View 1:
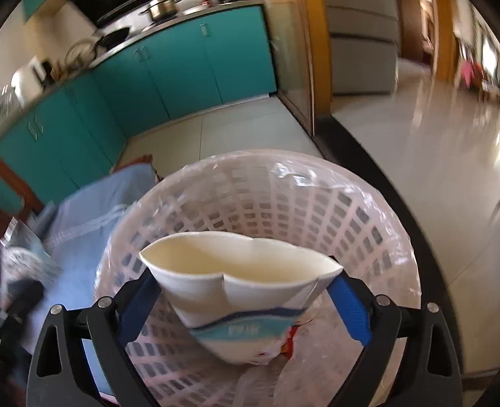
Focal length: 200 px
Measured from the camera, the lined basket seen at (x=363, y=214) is 16.3 cm away.
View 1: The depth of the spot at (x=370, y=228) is 15.8 cm.
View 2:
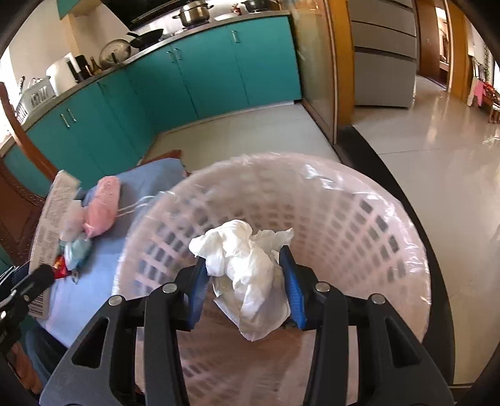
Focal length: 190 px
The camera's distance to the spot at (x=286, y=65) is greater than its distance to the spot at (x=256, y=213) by 85.9 cm.
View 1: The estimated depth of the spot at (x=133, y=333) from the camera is 6.3 cm.
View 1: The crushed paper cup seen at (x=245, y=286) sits 7.7 cm from the camera.
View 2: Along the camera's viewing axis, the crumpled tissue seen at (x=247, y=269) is 9.4 cm out.
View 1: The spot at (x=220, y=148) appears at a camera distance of 108.6 cm.
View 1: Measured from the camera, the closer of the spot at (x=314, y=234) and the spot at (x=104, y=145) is the spot at (x=314, y=234).
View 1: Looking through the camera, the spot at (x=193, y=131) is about 127.5 cm away.
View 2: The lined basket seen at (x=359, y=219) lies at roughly 18.2 cm from the camera.
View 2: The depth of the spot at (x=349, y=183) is 17.7 cm.
